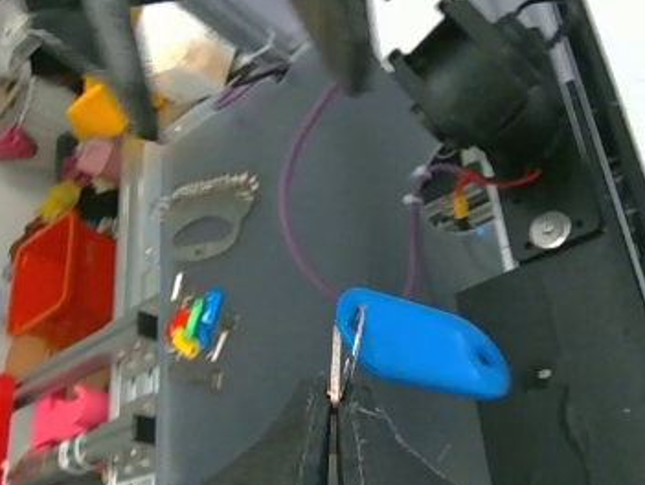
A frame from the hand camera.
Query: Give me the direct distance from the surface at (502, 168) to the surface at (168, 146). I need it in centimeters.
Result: Straight line: 51.3 cm.
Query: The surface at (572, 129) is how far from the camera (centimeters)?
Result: 54.1 cm or so.
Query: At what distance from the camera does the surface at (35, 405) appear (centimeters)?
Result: I'd say 91.3 cm.
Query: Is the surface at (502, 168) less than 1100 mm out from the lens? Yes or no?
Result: yes
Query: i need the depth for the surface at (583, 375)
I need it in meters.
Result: Estimated at 0.470 m.
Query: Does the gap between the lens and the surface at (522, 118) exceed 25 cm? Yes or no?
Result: yes
